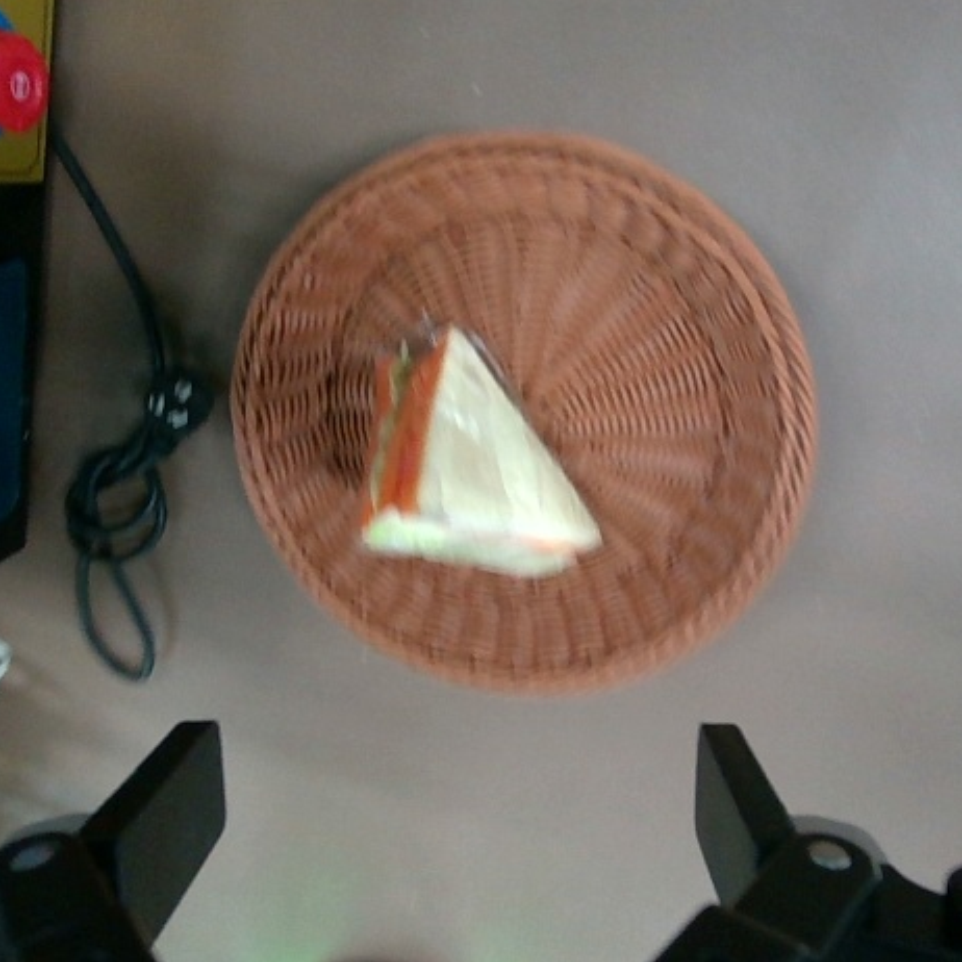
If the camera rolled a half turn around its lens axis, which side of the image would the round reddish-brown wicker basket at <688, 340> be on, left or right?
Left.

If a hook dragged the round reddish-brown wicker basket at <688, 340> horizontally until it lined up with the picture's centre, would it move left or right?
Left.

